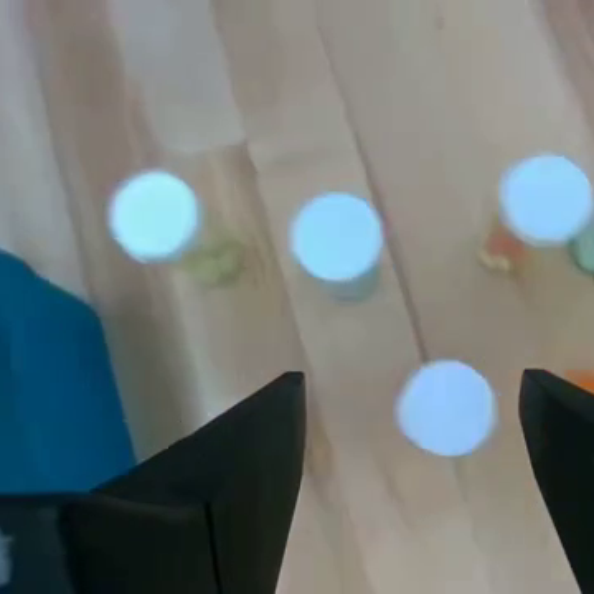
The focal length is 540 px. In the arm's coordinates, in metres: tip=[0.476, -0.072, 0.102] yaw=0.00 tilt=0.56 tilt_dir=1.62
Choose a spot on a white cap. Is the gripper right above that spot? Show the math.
White cap: at (444, 405)
Spot straight below the gripper: (411, 401)
Gap right in the image ≈ 0.009 m
Gap up in the image ≈ -0.001 m
Image right, in the arm's axes = (cos(yaw), sin(yaw)) = (cos(0.00), sin(0.00)) = (1.000, 0.000)
Image up, in the arm's axes = (-sin(yaw), cos(yaw)) = (0.000, 1.000)
Move = gap right × image right + gap up × image up = 0.009 × (1.000, 0.000) + (-0.001) × (0.000, 1.000) = (0.009, -0.001) m
Goal = tip + move = (0.476, -0.072) + (0.009, -0.001) = (0.485, -0.073) m
Distance to move = √(0.009² + (-0.001)²) = 0.009 m
Lined up (within 0.02 m)? 0.009 < 0.02, so yes
